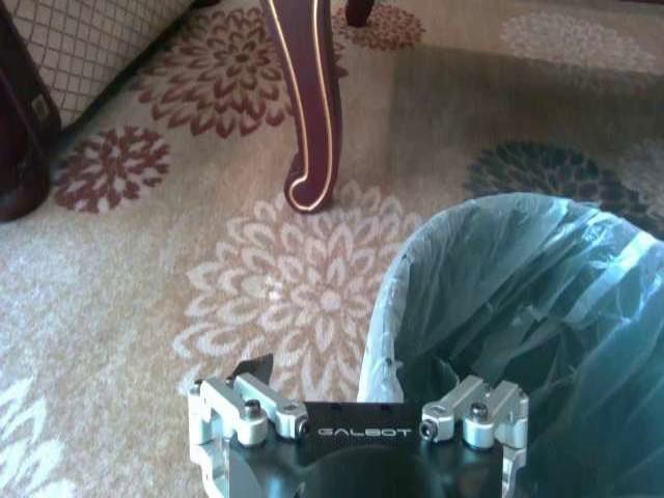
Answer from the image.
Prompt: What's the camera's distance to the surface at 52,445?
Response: 16.5 inches

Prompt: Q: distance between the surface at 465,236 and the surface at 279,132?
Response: 24.8 inches

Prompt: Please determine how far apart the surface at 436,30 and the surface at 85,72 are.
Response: 40.4 inches

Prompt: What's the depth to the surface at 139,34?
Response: 33.5 inches

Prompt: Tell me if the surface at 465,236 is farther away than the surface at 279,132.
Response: No

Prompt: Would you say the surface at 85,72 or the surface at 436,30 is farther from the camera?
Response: The surface at 436,30

